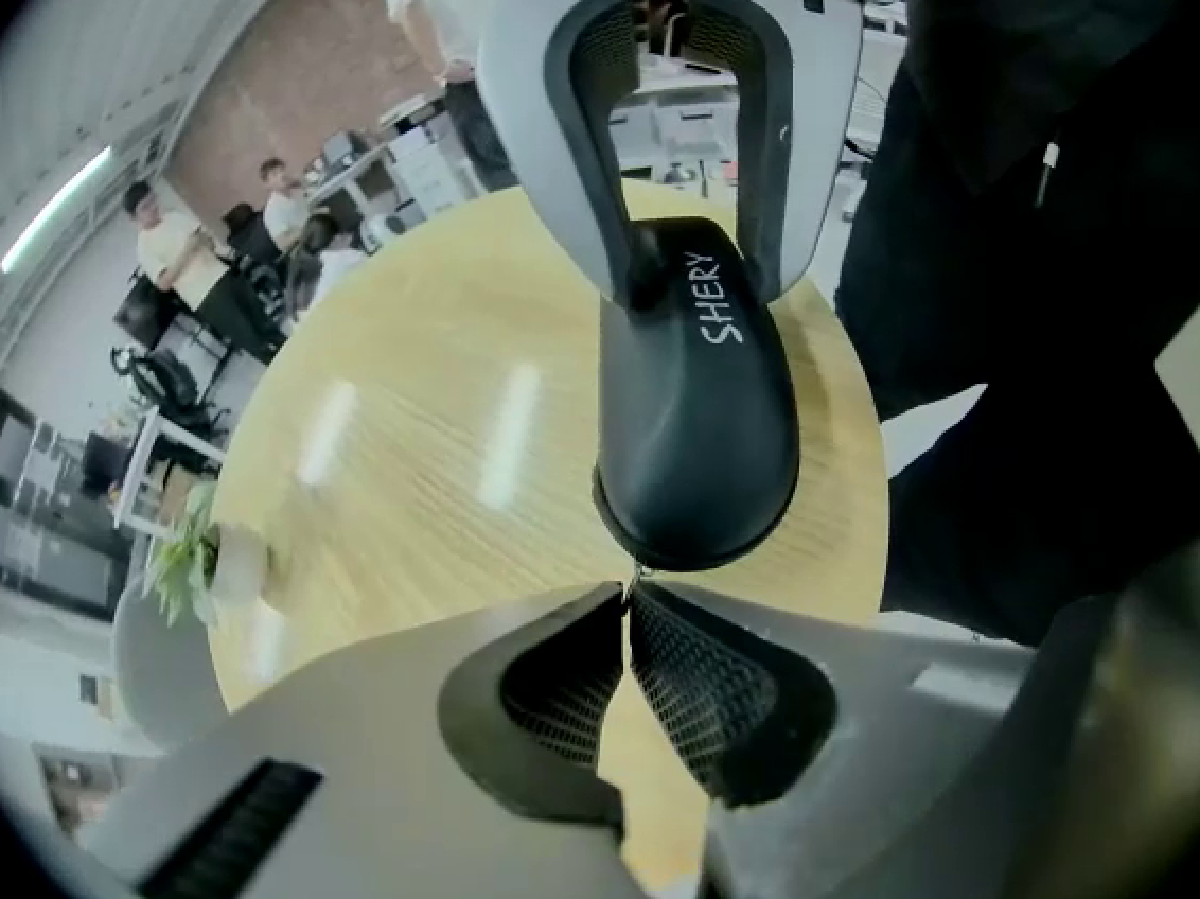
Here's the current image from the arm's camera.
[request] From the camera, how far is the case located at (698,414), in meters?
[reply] It's 0.092 m away.
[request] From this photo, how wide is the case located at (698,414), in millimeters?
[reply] About 66 mm, judging by the image.
